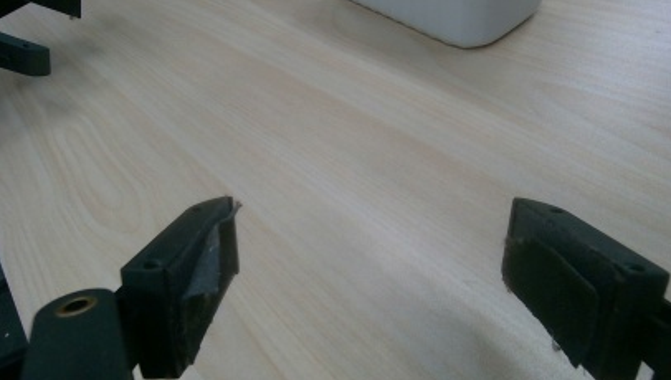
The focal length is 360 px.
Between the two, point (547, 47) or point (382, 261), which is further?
point (547, 47)

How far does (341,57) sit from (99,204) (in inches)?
6.66

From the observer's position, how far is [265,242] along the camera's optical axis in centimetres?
16.7

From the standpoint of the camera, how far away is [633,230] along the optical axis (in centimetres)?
13.6

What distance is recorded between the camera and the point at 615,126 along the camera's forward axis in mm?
163

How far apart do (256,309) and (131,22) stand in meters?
0.308

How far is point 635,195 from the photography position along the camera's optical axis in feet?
0.472

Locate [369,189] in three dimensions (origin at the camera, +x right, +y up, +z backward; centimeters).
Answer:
(1.6, 0.0, -17.1)

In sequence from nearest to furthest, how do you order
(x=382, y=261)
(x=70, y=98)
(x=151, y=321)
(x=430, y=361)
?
(x=151, y=321), (x=430, y=361), (x=382, y=261), (x=70, y=98)

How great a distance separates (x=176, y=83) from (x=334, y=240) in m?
0.177

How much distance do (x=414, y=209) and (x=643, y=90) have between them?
0.416ft

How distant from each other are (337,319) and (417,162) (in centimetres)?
8.2

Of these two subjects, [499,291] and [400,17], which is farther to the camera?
[400,17]

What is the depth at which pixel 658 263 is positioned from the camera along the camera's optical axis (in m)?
0.128

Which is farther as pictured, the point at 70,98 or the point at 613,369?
the point at 70,98

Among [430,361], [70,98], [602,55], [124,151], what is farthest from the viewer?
[70,98]

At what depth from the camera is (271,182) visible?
18.6 centimetres

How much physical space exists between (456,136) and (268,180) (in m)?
0.098

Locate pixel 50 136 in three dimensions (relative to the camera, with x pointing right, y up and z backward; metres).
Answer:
(-0.199, 0.038, -0.250)

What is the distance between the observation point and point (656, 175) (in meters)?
0.146

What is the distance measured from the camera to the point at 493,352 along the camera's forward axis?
123 mm

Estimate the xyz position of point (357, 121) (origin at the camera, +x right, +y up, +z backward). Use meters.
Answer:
(0.012, 0.038, -0.198)

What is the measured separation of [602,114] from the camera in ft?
0.551
